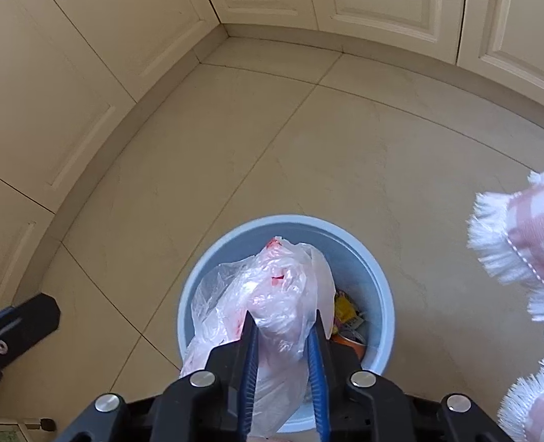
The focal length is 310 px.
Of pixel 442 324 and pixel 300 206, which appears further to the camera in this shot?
pixel 300 206

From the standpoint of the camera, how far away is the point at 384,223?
1.975ft

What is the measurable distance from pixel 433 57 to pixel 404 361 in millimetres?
718

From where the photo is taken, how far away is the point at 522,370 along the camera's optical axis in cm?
39.6

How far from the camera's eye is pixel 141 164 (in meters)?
0.875

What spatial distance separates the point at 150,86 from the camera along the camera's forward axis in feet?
2.953

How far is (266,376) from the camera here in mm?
115

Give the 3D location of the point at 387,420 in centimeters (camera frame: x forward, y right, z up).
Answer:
(5.7, 2.6, -4.5)

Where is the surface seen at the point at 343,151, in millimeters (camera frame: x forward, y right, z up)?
(700, 164, 162)

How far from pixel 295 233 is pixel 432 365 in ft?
1.186

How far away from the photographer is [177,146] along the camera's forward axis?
85.9 cm

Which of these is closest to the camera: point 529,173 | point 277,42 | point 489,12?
point 489,12

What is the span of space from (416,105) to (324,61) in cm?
32.0

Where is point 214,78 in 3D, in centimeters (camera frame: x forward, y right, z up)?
(96.1, -19.3, 47.6)

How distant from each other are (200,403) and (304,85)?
88.5cm

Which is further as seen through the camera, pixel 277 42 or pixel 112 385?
pixel 277 42

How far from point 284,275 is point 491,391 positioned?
560 millimetres

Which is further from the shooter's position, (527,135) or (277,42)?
(277,42)

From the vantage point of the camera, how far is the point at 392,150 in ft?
2.191

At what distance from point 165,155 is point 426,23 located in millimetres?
785

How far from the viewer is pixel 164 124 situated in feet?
3.036

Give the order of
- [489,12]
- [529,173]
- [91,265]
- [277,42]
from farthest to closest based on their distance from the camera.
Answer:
[277,42] > [91,265] > [529,173] > [489,12]

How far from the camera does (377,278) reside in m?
0.309
